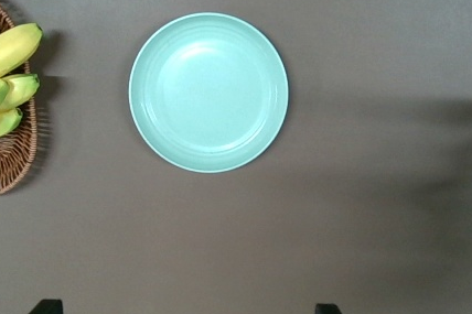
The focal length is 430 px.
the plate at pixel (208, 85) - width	20 cm
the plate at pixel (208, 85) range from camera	55 cm
